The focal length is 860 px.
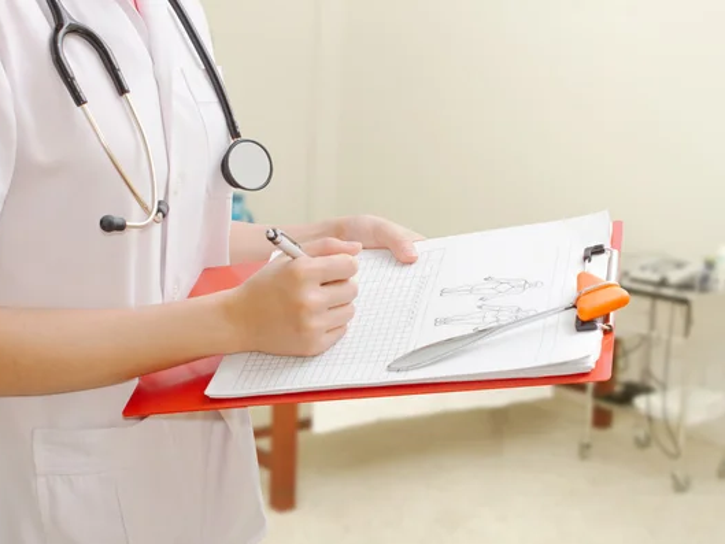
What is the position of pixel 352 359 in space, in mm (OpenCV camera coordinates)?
(-8, 69, 681)

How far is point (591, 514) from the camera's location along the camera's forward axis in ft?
7.60

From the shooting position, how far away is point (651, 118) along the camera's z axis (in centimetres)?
267

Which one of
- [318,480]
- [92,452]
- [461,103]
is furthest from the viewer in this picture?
[461,103]

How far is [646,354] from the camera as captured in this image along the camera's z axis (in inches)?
111

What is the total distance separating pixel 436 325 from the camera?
729 millimetres

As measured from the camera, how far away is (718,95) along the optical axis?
2537 millimetres

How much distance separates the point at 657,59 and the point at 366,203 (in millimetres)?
1239

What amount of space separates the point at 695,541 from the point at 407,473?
0.79 m

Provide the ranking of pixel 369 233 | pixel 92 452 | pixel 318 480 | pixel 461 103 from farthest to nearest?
pixel 461 103
pixel 318 480
pixel 369 233
pixel 92 452

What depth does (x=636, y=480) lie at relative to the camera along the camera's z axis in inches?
98.7

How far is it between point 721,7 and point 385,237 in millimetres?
2049

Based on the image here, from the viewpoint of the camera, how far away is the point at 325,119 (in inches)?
132

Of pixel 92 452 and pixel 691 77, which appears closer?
pixel 92 452

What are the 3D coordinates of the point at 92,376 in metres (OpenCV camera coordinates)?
(-0.20, 0.08, 0.63)

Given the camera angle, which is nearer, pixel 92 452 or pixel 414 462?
pixel 92 452

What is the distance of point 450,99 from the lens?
312 centimetres

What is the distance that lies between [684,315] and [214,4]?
1.82m

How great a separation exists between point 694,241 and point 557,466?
2.66 feet

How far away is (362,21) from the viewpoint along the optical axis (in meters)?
3.32

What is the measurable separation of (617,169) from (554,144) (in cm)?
23

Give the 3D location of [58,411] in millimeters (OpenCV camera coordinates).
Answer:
(-253, 116, 720)
